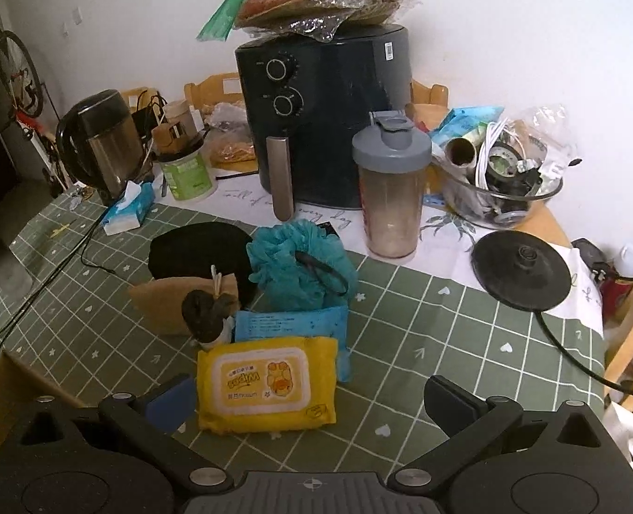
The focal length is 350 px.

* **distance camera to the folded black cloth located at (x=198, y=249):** 37.0 centimeters
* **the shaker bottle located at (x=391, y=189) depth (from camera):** 36.6 centimeters
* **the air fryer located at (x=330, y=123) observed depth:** 44.2 centimeters
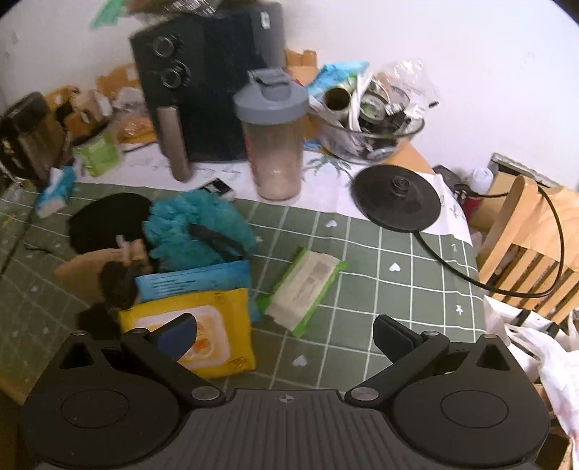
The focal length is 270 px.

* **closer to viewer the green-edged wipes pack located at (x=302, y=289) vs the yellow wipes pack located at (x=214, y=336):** the yellow wipes pack
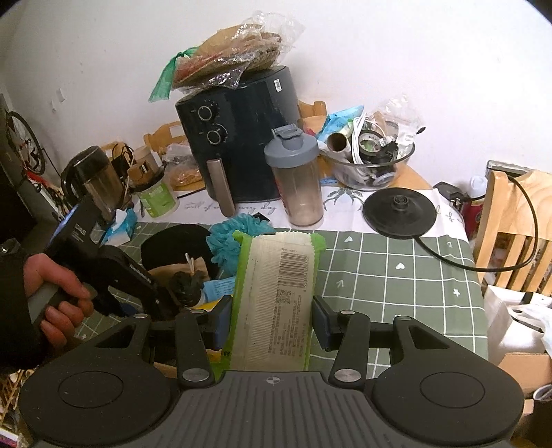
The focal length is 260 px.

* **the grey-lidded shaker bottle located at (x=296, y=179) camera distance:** 39.9 centimeters
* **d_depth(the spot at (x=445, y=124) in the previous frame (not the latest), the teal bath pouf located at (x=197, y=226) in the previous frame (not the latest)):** 30.2 centimeters
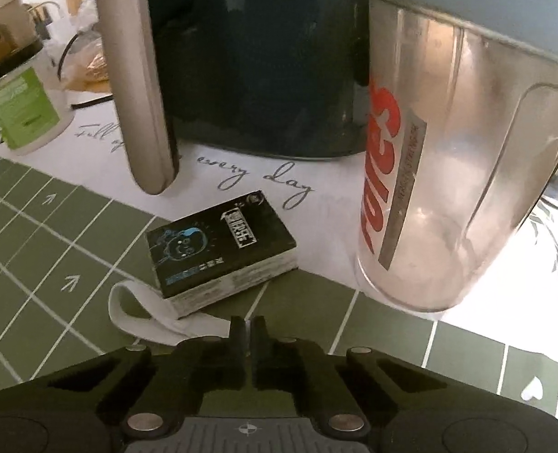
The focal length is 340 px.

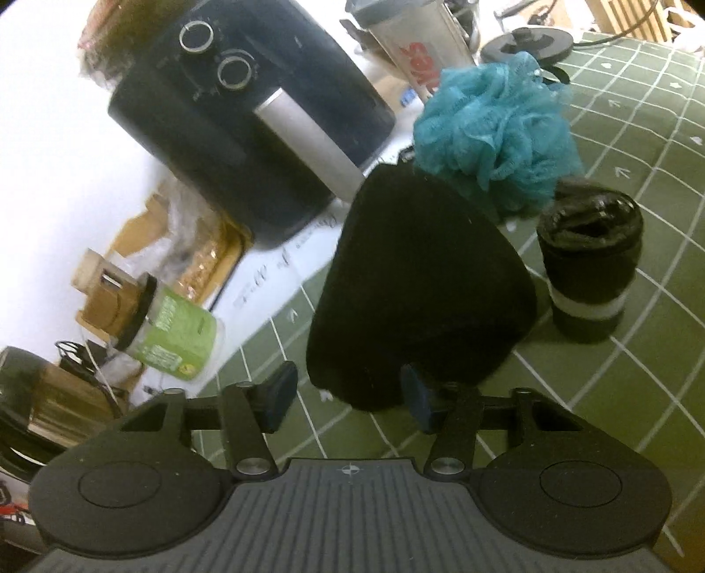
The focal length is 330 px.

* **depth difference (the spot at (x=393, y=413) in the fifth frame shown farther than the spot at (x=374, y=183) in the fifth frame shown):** 5.9 centimeters
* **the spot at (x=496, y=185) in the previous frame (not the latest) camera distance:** 8.3 centimeters
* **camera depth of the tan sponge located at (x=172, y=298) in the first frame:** 35.2 centimeters
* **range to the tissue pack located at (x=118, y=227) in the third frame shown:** 59.9 centimeters
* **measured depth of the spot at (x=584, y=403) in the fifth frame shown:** 13.4 centimeters
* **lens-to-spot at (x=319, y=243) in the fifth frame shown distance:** 34.3 centimeters
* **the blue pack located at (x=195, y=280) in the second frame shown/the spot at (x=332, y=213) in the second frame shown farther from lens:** the spot at (x=332, y=213) in the second frame shown
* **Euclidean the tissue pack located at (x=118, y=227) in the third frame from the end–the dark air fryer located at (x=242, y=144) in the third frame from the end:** 40.2 centimeters
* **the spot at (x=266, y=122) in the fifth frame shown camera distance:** 23.8 centimeters
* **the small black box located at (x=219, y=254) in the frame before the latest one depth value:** 15.7 centimeters
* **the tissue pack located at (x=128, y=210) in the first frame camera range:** 59.2 centimeters
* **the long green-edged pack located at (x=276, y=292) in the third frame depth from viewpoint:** 13.6 centimeters
